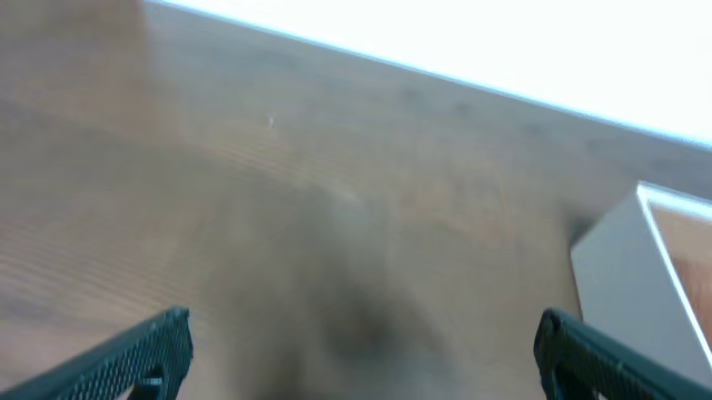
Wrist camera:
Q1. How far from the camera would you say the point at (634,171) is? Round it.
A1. 51 centimetres

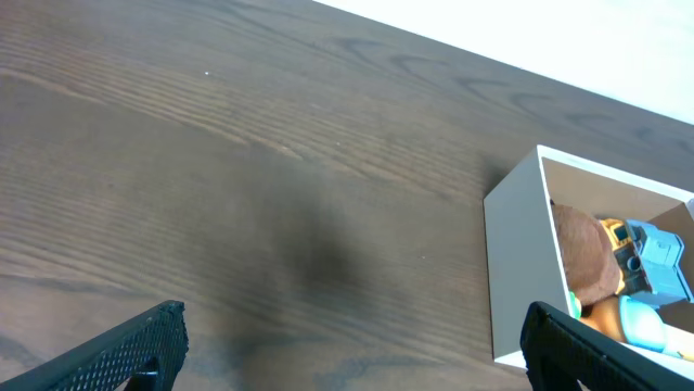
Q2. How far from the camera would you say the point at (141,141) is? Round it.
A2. 36 centimetres

